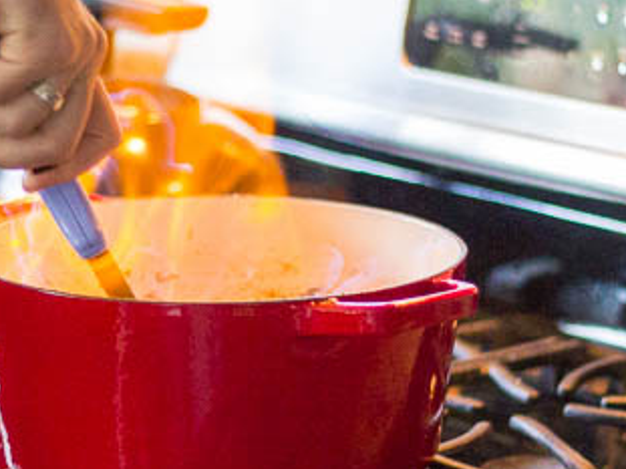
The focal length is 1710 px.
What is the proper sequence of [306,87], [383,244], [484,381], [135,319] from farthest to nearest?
[306,87] → [484,381] → [383,244] → [135,319]

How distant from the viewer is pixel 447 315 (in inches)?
30.6

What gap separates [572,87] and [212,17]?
351 mm

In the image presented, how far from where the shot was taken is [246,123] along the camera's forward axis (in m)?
1.34

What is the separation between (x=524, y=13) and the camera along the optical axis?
46.9 inches

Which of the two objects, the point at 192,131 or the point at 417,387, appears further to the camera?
the point at 192,131

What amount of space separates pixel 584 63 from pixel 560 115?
0.13 feet

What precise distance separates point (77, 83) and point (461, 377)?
35cm

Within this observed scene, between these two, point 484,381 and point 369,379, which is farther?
point 484,381

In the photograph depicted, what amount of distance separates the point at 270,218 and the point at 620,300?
1.11 feet

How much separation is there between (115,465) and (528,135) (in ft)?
1.72

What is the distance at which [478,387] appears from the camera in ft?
3.61

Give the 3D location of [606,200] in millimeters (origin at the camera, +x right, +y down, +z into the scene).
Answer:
(200, -23, 1174)

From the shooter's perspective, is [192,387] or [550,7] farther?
[550,7]

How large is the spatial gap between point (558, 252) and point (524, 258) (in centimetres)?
3

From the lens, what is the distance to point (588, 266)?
47.5 inches

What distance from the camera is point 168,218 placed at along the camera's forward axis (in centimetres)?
94

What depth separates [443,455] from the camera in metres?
0.92

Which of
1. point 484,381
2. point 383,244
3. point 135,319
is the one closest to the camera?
point 135,319

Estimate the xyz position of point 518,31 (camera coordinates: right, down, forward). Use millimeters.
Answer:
(143, -141, 1194)

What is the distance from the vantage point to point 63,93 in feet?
2.71

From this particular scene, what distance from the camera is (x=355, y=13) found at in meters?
1.30

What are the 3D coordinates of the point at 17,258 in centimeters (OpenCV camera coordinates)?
(-15, 1, 88)
